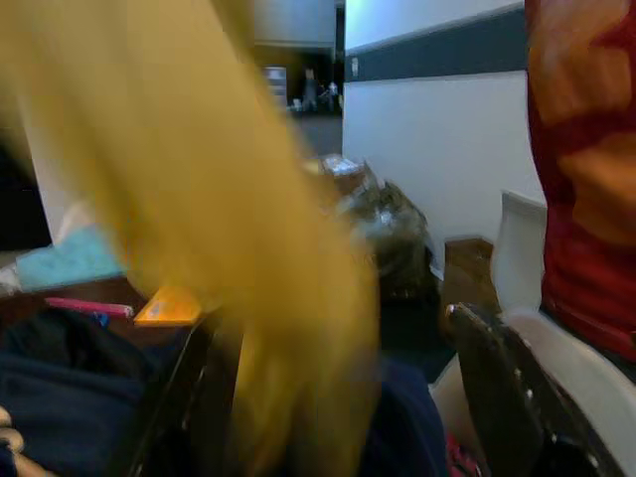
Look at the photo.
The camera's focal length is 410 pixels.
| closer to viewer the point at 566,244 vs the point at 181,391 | the point at 181,391 |
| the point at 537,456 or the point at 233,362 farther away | the point at 233,362 |
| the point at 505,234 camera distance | 97.4cm |
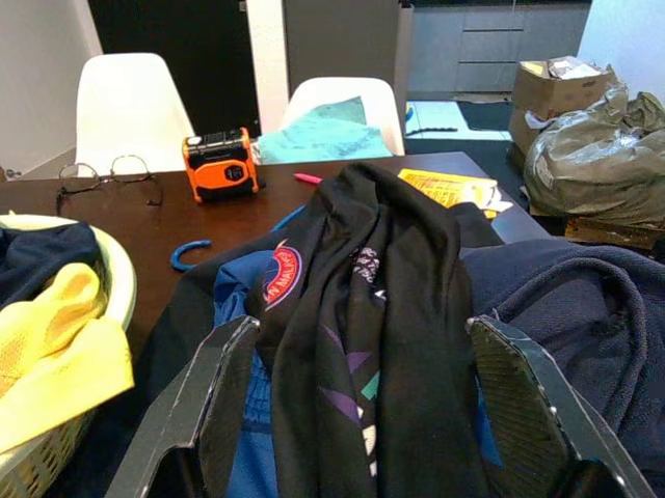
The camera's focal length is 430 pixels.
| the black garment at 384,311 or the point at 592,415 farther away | the black garment at 384,311 |
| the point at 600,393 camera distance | 20.8cm |
